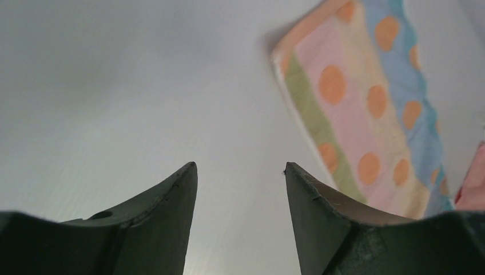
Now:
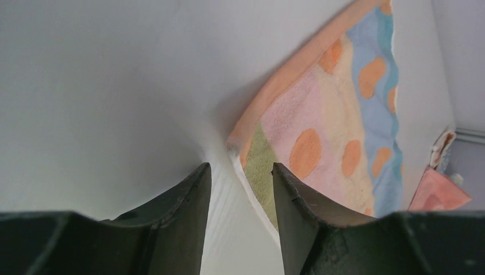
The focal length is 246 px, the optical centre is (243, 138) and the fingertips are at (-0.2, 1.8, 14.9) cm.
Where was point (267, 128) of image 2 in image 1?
[300, 56]
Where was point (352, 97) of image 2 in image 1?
[369, 47]
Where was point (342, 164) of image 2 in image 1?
[368, 104]
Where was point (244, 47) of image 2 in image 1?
out of view
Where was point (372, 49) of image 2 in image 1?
[381, 8]
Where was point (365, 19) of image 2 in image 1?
out of view
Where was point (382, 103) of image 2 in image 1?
[403, 58]
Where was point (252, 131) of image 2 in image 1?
[289, 55]
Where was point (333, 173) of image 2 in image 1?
[359, 109]
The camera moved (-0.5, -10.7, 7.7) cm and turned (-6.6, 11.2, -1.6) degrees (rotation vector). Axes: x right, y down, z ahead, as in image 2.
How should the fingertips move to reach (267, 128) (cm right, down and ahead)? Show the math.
Same point in image 1: (300, 56)
Lens distortion: small
Without the rotation = (300, 56) rotated by (6.6, -11.2, 1.6) degrees = (255, 27)
Disparity in y = 27 − 128 = -101 px
Pixels from centre = 27 − 138 = -111 px
Depth = (focal length × move down − pixels from centre × move ahead) ÷ disparity = (246 × (-10.7) − (-111) × 7.7) ÷ (-101) = (-2632.2 − (-854.7)) ÷ (-101) = -1777.5 ÷ (-101) = 17.6 cm
Right of the camera = (x − centre x) × depth ÷ focal length = (267 − 243) × 17.6 ÷ 246 = 1.7 cm
Down from the camera = (y − centre y) × depth ÷ focal length = (128 − 138) × 17.6 ÷ 246 = -0.7 cm
From the fingertips = (right, down, depth) − fingertips = (1.7, -0.7, 17.6) − (-0.2, 1.8, 14.9) = (1.9, -2.5, 2.7) cm
Between the fingers? no
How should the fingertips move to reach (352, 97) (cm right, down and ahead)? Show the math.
Same point in image 1: (369, 47)
Lens distortion: small
Without the rotation = (369, 47) rotated by (6.6, -11.2, 1.6) degrees = (320, 25)
Disparity in y = 25 − 97 = -72 px
Pixels from centre = 25 − 138 = -113 px
Depth = (focal length × move down − pixels from centre × move ahead) ÷ disparity = (246 × (-10.7) − (-113) × 7.7) ÷ (-72) = (-2632.2 − (-870.1)) ÷ (-72) = -1762.1 ÷ (-72) = 24.5 cm
Right of the camera = (x − centre x) × depth ÷ focal length = (352 − 243) × 24.5 ÷ 246 = 10.9 cm
Down from the camera = (y − centre y) × depth ÷ focal length = (97 − 138) × 24.5 ÷ 246 = -4.1 cm
From the fingertips = (right, down, depth) − fingertips = (10.9, -4.1, 24.5) − (-0.2, 1.8, 14.9) = (11.1, -5.9, 9.6) cm
Between the fingers? no
